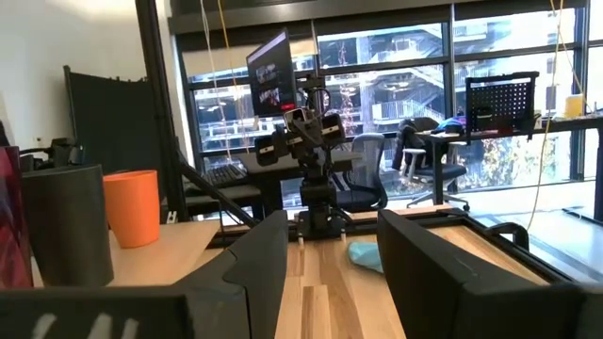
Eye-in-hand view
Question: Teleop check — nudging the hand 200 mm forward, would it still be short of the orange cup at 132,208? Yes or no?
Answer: yes

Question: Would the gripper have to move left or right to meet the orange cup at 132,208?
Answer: left

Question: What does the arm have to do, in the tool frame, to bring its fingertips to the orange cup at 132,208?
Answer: left: 255 mm, down: 144 mm, forward: 283 mm

